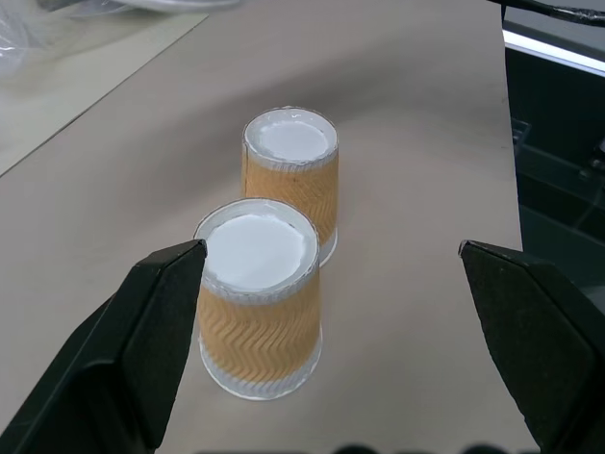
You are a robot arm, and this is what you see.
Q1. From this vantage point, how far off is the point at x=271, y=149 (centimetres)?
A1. about 19.8 centimetres

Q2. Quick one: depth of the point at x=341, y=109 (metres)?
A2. about 0.367 metres

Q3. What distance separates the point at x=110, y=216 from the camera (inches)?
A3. about 10.3 inches

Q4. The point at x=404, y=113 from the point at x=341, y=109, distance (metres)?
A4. about 0.061 metres

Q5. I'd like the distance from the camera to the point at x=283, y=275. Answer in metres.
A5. about 0.146 metres

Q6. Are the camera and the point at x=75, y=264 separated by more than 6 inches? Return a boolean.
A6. true

